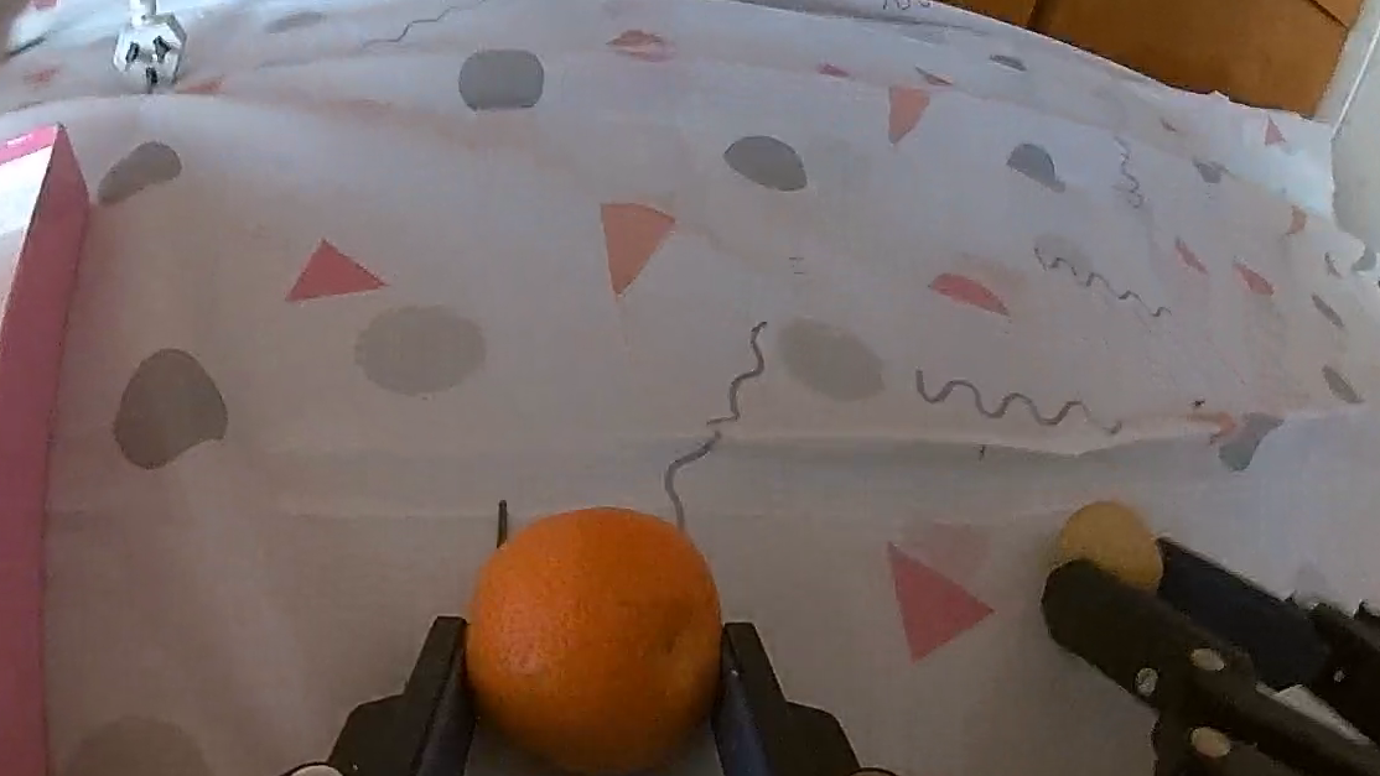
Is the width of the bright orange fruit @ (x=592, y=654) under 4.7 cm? yes
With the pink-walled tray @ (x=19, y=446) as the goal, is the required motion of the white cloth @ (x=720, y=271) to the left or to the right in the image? left
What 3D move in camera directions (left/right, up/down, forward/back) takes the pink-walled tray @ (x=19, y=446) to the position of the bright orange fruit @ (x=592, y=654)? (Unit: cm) 11.2 right; 2.7 down; 2.1 back
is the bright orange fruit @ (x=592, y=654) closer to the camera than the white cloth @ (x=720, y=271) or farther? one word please closer
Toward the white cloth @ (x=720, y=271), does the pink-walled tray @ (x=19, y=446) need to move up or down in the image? up
